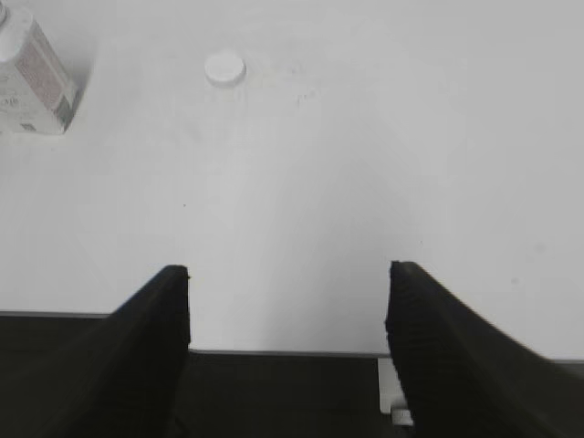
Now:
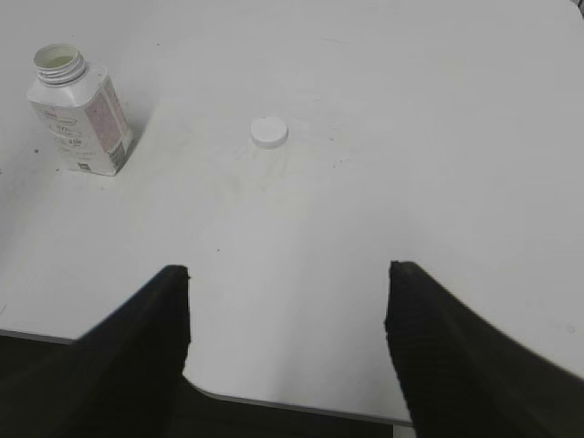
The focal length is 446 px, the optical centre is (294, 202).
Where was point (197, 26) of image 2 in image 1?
out of view
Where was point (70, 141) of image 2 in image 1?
[6, 101]
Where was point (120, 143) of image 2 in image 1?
[63, 97]
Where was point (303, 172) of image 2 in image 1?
[267, 111]
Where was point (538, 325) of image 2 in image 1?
[512, 246]
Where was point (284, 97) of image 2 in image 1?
[238, 28]
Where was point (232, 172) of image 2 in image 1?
[191, 118]
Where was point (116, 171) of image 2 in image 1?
[64, 128]
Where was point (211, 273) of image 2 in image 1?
[181, 229]
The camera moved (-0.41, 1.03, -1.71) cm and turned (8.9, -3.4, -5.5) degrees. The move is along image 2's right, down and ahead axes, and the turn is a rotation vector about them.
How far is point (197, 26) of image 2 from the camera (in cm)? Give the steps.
Same point in image 1: out of view, so can't triangulate
Depth ≈ 59.9 cm
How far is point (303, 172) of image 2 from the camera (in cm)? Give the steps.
Same point in image 1: (267, 111)
Lens distortion: small
With the camera's turn undone = (267, 111) rotated by (-8.9, 3.4, 5.5) degrees = (299, 181)
Shift in y = 181 − 172 = 9 px, too small to triangulate
Depth ≈ 45.1 cm
